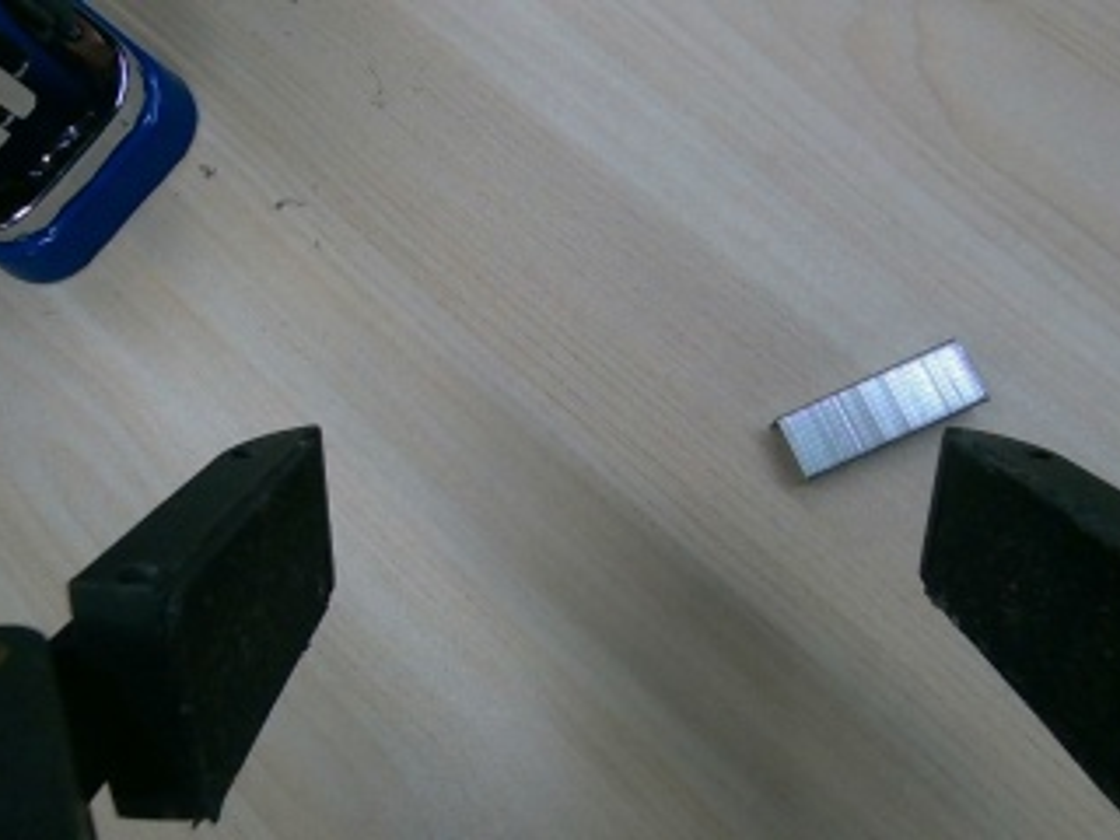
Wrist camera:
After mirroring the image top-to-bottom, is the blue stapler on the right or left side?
left

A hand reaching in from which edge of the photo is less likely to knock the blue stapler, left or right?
right

